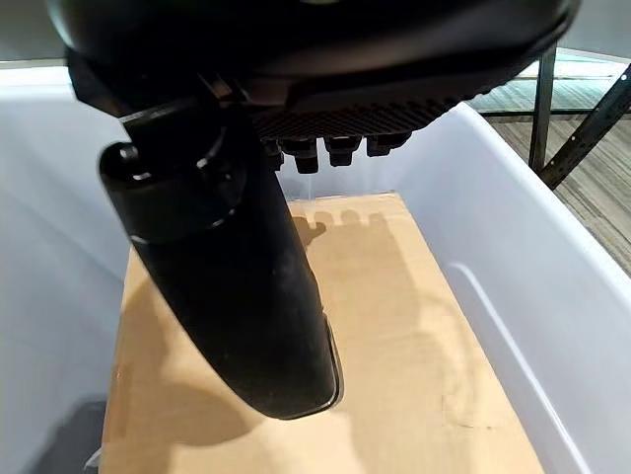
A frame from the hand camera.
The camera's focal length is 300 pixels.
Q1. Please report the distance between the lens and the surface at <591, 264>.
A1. 16.8 centimetres.

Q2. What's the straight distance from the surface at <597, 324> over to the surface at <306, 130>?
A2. 19.3 centimetres.

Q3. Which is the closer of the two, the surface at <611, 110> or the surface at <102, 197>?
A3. The surface at <102, 197>.

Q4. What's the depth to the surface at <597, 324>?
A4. 16.1 centimetres.

